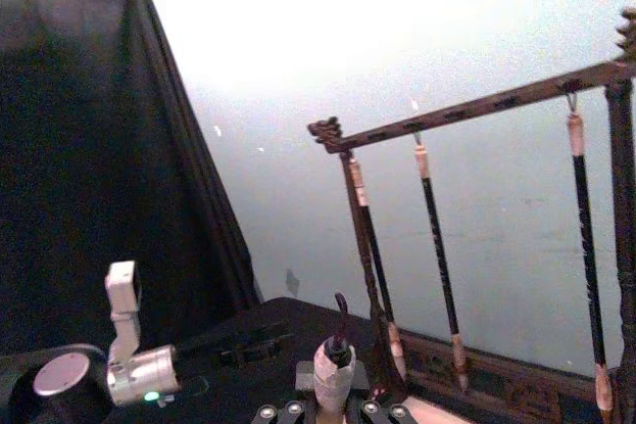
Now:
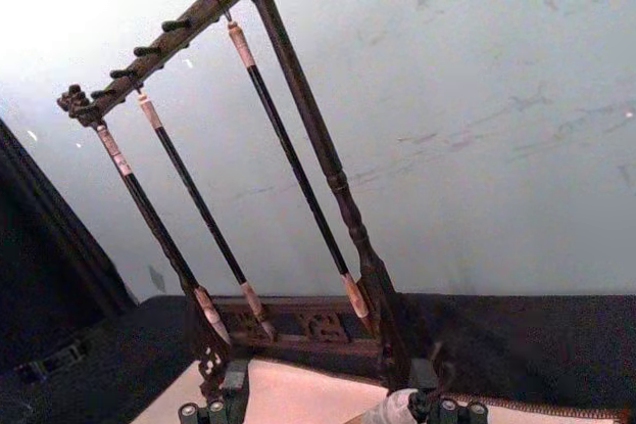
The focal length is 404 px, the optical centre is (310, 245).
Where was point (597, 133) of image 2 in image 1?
out of view
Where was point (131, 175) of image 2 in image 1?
[367, 207]
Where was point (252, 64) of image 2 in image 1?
[581, 154]
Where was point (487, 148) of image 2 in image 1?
out of view
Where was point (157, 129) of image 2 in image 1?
[425, 179]
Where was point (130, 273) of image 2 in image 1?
[265, 269]
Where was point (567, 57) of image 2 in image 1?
out of view
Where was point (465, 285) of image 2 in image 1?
out of view
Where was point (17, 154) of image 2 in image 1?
[198, 143]
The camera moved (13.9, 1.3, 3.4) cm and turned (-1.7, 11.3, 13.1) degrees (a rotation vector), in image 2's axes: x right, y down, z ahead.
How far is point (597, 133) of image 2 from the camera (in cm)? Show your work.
Same point in image 1: out of view, so can't triangulate
Estimated depth ~ 30.2 cm
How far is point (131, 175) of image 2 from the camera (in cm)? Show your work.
Same point in image 1: (367, 207)
Lens distortion: small
Without the rotation = (367, 207) rotated by (1.7, -11.3, -13.1) degrees = (276, 192)
Shift in x = 276 - 131 = 145 px
Pixels from centre = 276 - 310 = -34 px
Depth = (focal length * move right - pixels from centre * move ahead) / shift = (404 * 13.9 - (-34) * 3.4) / 145 = (5615.6 - (-115.6)) / 145 = 5731.2 / 145 = 39.5 cm
